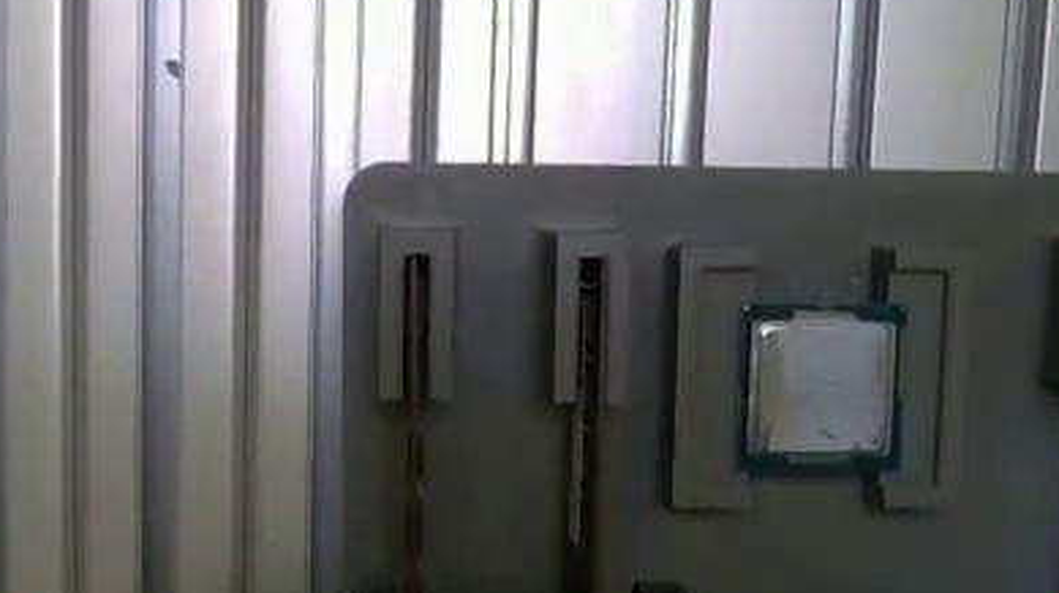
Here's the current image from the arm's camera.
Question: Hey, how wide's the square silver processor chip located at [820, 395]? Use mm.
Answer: Close to 32 mm.

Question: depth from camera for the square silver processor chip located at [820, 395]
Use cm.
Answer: About 23.3 cm.

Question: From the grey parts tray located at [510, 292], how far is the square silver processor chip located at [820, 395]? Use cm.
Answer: Around 7.1 cm, point to point.

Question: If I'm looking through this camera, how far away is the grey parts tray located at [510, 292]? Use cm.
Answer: Around 24.0 cm.

